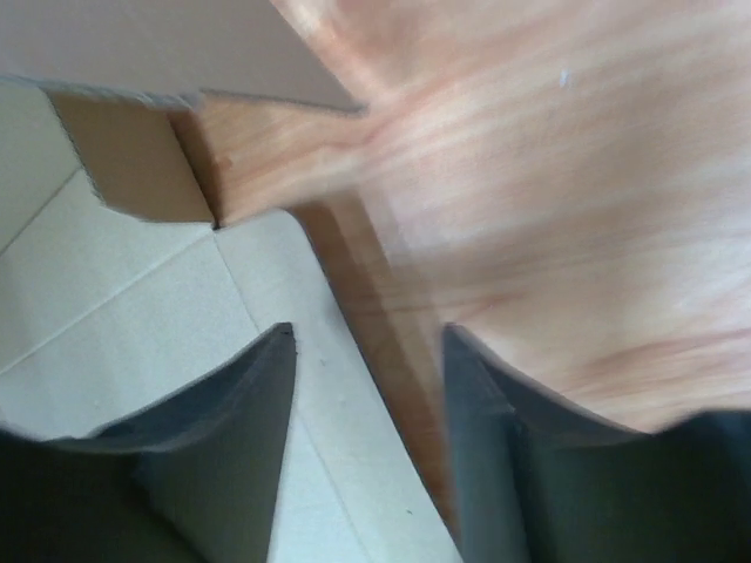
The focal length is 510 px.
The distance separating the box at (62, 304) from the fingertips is 20.3 cm.
